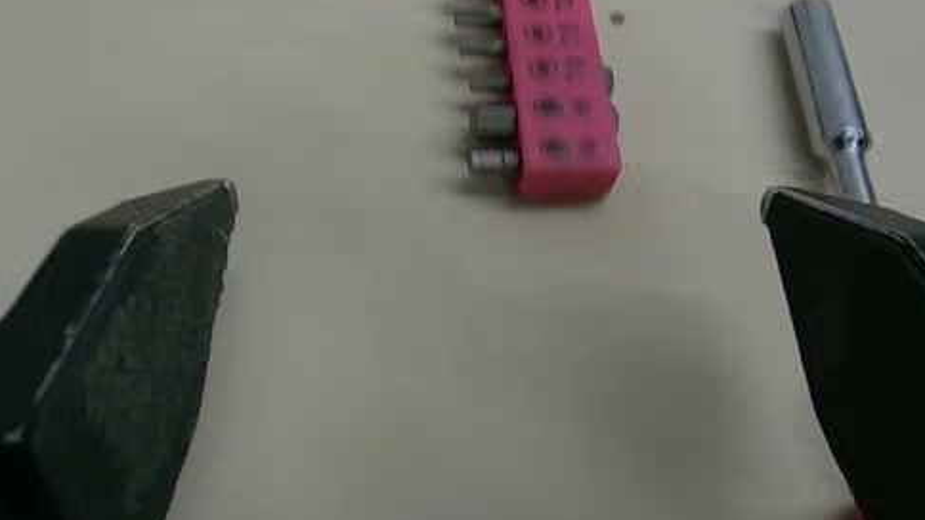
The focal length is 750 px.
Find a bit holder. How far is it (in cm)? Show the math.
Pixel: (536, 73)
Edges: (469, 86), (609, 68)
Size in the image = sqrt((609 - 469)^2 + (86 - 68)^2) = 141 px
True size ≈ 2.2 cm
Distance from the camera = focal length * true size / size in the image = 750 * 2.2 / 141 = 11.7 cm
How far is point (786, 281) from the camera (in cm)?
9.0
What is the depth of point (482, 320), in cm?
10.4
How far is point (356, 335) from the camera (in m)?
0.10
